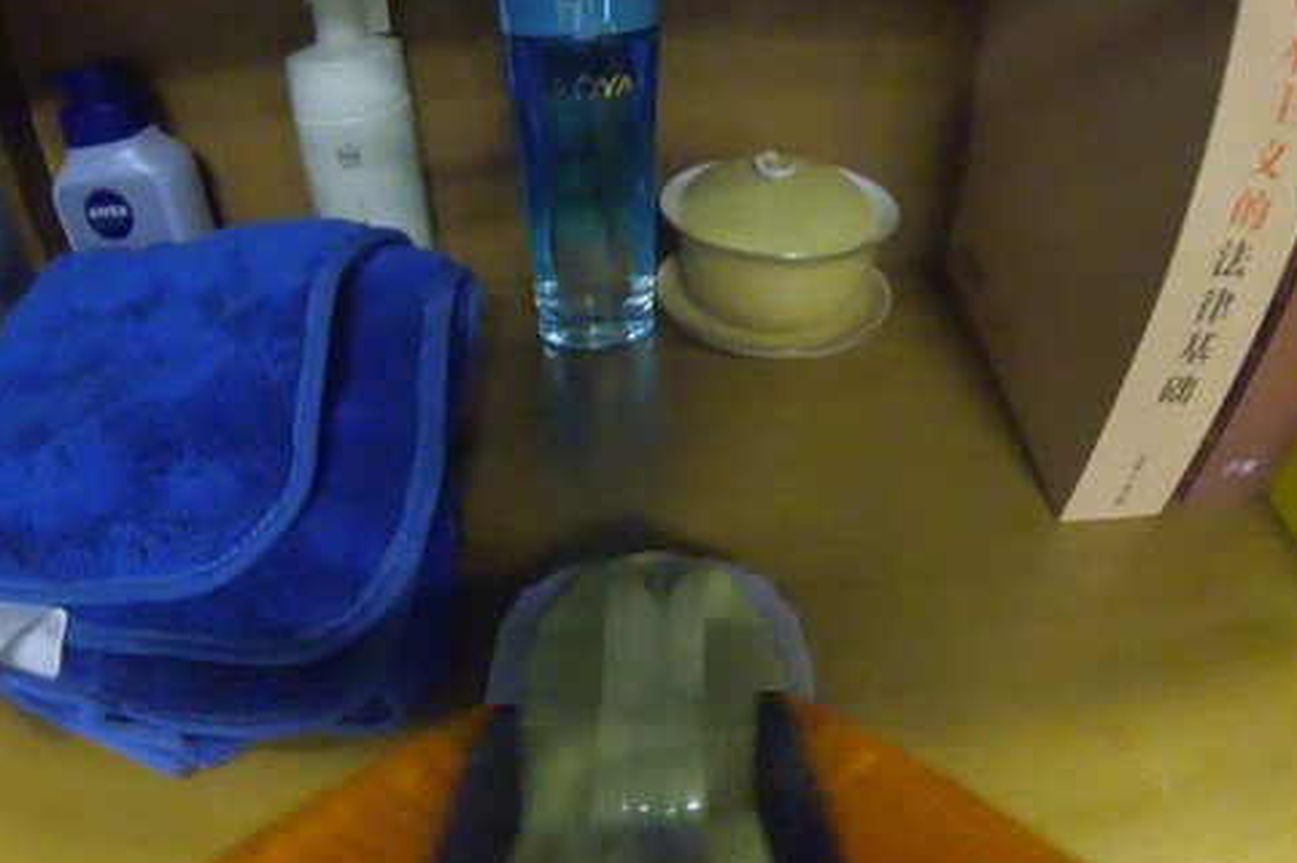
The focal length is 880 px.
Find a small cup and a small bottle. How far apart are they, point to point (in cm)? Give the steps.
Small cup: pixel (786, 219), depth ~ 28.6 cm
Small bottle: pixel (128, 192), depth ~ 30.2 cm
Gap in the image plane ~ 25.1 cm
Depth gap = 30.2 - 28.6 = 1.6 cm
Straight-line distance = sqrt(gap in the image plane**2 + depth gap**2) = sqrt(25.1**2 + 1.6**2) = 25.2 cm
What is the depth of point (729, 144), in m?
0.342
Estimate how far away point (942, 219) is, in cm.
36.7
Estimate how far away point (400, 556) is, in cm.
19.6
